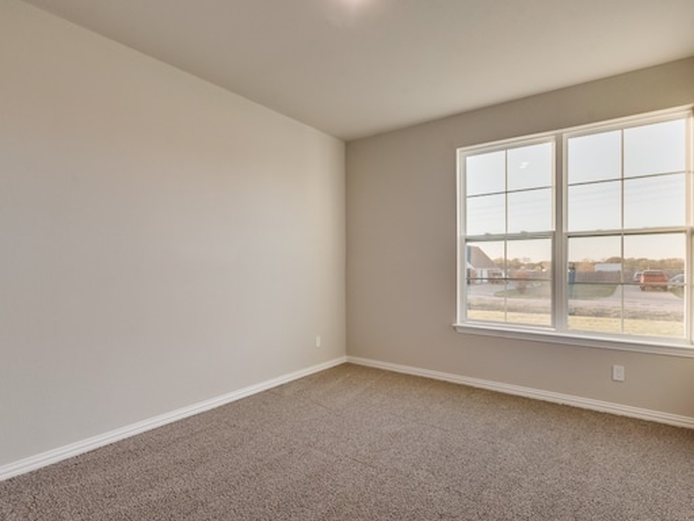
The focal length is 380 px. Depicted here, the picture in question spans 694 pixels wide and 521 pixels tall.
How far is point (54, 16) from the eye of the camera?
7.58 ft

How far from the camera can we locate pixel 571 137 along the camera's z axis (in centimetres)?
326

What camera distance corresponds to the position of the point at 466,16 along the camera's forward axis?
2.30 m

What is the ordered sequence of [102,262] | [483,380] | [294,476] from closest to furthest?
[294,476]
[102,262]
[483,380]

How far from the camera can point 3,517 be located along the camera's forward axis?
1.77 m

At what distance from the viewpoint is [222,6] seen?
2.21m

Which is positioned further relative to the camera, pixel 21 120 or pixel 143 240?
pixel 143 240

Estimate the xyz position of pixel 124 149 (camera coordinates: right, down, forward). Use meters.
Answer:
(-1.55, -0.77, 2.63)

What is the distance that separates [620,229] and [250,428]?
3.28 metres

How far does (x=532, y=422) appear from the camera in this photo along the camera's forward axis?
2813mm

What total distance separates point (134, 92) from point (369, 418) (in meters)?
2.96

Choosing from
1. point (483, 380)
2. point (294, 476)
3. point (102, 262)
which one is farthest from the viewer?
point (483, 380)

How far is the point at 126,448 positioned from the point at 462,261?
3218 mm

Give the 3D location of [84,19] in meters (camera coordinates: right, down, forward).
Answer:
(-1.63, -1.49, 2.35)

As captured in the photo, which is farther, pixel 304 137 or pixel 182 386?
pixel 304 137

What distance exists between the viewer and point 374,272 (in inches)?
172

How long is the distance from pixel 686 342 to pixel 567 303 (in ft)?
2.64

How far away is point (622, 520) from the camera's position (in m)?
1.75

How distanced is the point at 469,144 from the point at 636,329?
84.1 inches

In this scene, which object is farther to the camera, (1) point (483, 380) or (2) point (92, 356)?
(1) point (483, 380)

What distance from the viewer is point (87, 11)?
7.46 feet

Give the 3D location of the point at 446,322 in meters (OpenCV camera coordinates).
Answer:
(1.02, 0.64, 3.85)

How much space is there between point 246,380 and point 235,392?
15 cm
